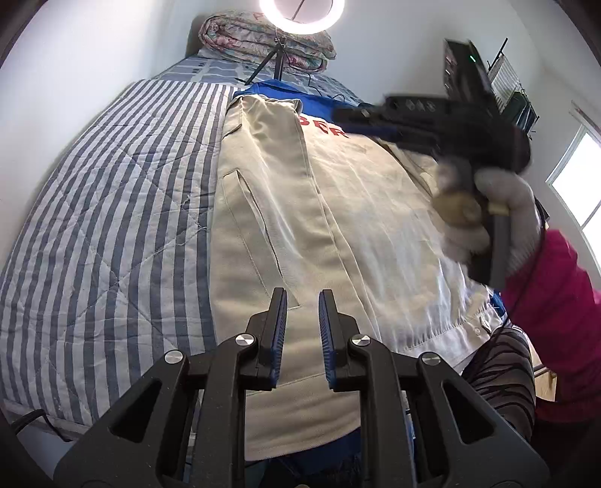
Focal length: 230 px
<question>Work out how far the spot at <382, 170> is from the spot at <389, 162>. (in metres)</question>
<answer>0.067</answer>
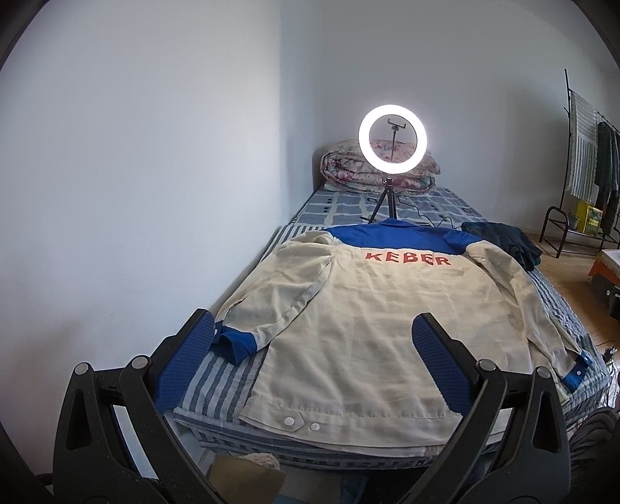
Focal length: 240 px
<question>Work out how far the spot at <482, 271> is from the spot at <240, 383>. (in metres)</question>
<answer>0.696</answer>
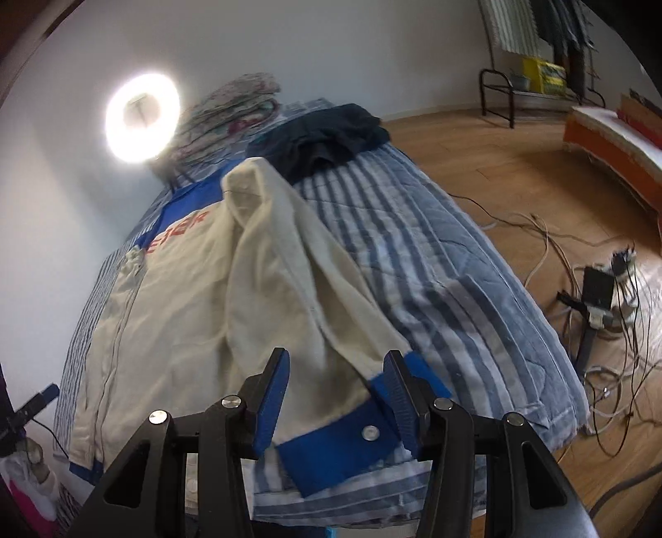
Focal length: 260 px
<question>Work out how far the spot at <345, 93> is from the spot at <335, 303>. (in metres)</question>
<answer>1.705</answer>
